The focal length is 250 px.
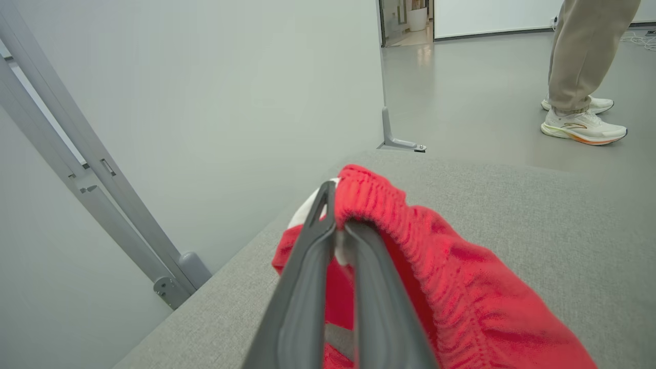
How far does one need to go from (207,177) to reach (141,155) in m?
0.14

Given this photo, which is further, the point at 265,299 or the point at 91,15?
the point at 91,15

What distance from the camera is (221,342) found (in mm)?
251

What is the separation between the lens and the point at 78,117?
387mm

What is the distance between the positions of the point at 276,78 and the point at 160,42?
0.936 feet

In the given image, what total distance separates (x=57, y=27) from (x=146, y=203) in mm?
316

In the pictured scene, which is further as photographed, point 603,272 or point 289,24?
point 289,24

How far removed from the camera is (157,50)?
459 mm

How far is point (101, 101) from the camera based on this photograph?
40.7 cm

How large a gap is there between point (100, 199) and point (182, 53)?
0.31 metres

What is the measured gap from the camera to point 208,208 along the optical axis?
0.60 metres

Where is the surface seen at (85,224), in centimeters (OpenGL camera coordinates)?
(-41.4, -8.2, -41.2)

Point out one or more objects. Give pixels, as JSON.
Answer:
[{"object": "garment", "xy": [460, 286]}]

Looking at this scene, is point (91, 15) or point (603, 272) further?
point (91, 15)

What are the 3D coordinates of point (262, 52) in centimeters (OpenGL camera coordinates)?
(-16.5, 31.9, -63.6)

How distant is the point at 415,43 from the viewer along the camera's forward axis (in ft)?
12.09

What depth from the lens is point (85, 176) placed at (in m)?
0.41

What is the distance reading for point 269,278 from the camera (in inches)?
11.98
